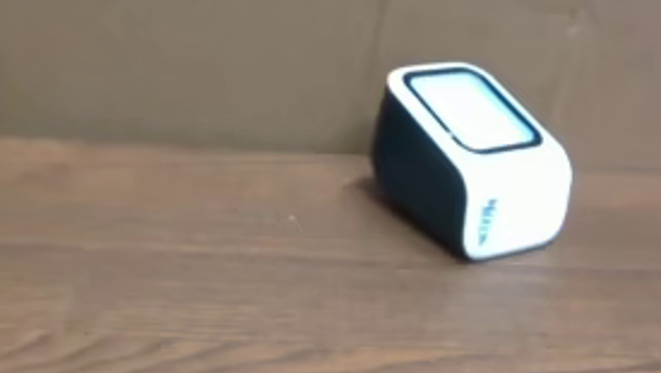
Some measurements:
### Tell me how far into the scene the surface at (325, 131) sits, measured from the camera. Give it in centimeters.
64.5

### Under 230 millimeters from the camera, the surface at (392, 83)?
No.

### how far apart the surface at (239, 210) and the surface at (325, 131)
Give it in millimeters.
138

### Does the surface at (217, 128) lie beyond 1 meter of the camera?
No.

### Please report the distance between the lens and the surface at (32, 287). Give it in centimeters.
41.0

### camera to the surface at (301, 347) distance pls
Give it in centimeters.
40.7

